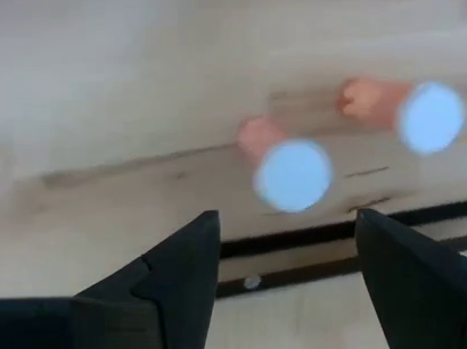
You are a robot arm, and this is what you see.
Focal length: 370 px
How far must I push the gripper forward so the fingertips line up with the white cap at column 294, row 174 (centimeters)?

2.4 centimeters

